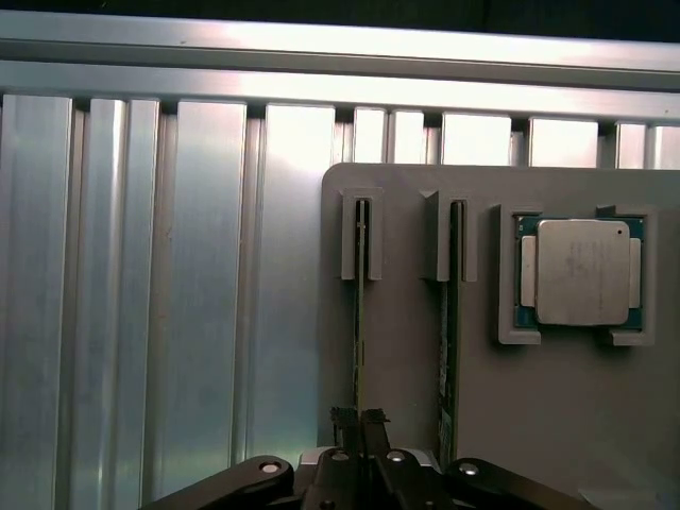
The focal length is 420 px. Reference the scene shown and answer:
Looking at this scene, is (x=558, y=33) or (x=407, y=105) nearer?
(x=407, y=105)

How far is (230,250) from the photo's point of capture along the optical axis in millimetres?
188

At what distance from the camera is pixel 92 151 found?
18.8 cm

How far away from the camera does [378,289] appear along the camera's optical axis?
7.11 inches

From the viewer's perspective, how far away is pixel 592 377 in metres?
0.18

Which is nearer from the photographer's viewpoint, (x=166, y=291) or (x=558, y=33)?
(x=166, y=291)

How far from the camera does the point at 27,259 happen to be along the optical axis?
0.19 m

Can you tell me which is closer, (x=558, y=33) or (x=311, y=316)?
(x=311, y=316)

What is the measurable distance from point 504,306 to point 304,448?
0.11 m

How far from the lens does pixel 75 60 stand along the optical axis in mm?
189

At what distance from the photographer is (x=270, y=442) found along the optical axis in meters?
0.19

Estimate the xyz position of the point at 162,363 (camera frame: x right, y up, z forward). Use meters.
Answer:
(-0.080, -0.047, 0.187)

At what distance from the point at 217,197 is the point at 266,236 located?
0.094 ft

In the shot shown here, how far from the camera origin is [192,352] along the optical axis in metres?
0.19

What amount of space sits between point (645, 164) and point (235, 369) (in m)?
0.21

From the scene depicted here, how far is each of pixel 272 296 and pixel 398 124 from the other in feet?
0.32

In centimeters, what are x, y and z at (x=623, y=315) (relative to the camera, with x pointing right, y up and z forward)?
(11.5, -2.2, 16.7)

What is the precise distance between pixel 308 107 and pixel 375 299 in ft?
0.30

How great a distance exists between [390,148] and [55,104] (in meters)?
0.15

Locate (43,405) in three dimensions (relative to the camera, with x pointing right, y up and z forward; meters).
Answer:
(-0.133, -0.066, 0.186)

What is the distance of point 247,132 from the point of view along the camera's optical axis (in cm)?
19.1
